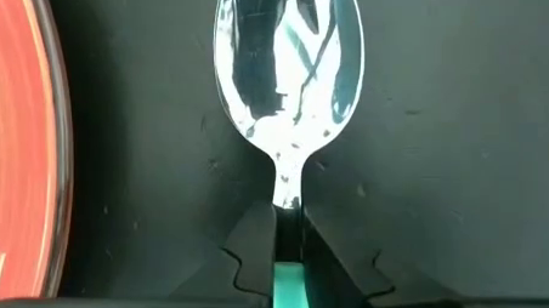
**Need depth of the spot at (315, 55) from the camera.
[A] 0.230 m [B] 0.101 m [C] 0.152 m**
B

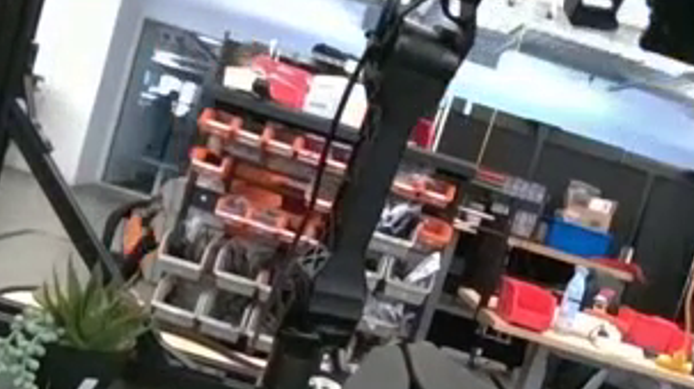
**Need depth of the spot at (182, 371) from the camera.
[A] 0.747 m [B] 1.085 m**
A

